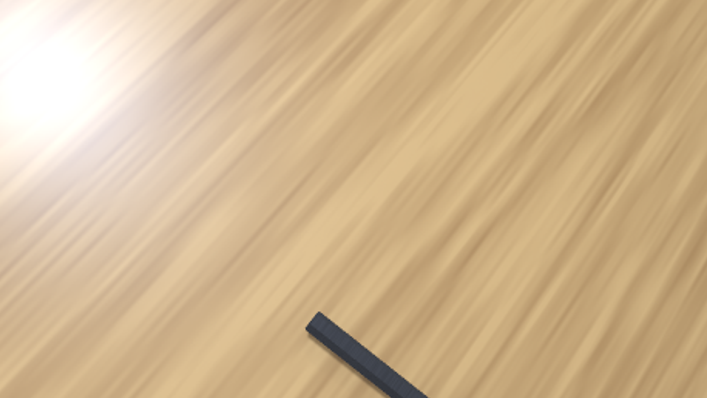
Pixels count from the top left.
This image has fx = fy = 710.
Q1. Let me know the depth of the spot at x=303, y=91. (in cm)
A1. 22.6 cm.

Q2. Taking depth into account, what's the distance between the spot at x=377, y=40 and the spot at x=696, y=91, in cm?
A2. 11.8 cm.

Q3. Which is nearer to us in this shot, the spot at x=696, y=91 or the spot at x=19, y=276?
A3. The spot at x=19, y=276.

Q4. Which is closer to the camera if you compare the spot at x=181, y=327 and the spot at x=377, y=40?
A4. The spot at x=181, y=327.

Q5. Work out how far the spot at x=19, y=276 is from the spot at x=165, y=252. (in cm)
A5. 3.8 cm.

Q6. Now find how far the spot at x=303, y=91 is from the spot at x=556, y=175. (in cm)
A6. 8.7 cm.

